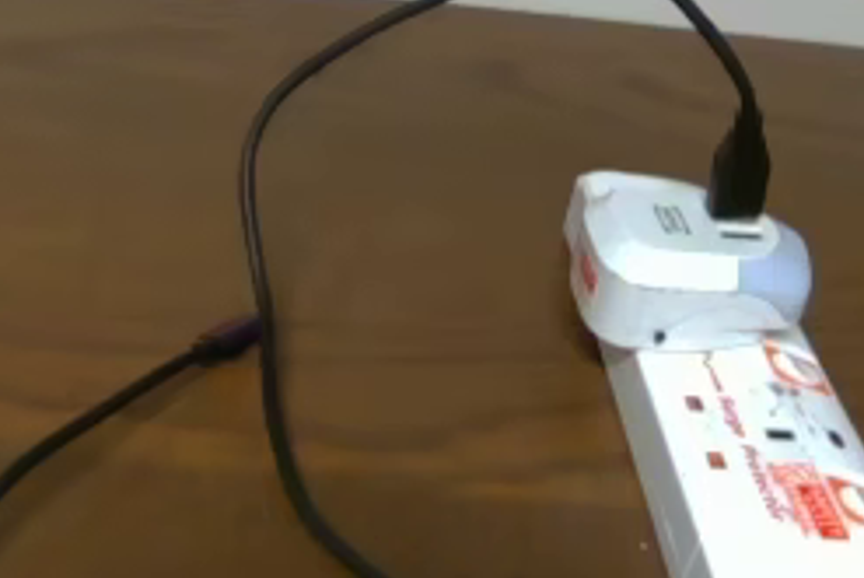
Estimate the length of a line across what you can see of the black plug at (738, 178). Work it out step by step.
Physical size ≈ 3.4 cm
Edge pixels: (738, 113), (738, 218)
Size in pixels = 218 - 113 = 105 px
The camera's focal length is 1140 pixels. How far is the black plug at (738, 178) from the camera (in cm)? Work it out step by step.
Distance = focal length * physical size / size in pixels = 1140 * 3.4 / 105 = 36.9 cm
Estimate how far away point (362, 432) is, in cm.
33.8
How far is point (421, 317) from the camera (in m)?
0.386
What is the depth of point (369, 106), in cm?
51.4
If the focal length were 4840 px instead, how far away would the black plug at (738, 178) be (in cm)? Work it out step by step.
Distance = focal length * physical size / size in pixels = 4840 * 3.4 / 105 = 156.7 cm
